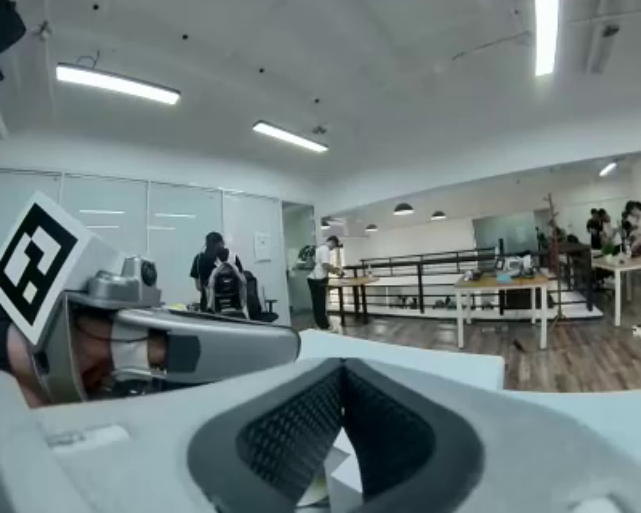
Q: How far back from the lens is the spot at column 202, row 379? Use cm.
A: 11.4 cm
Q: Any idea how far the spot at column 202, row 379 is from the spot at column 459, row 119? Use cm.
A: 403.8 cm
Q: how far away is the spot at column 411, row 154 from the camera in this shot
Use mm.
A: 3440 mm
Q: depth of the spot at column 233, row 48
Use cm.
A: 215.5 cm
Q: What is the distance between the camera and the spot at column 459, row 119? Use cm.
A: 287.5 cm
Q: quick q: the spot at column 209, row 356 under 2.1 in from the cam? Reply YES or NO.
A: NO
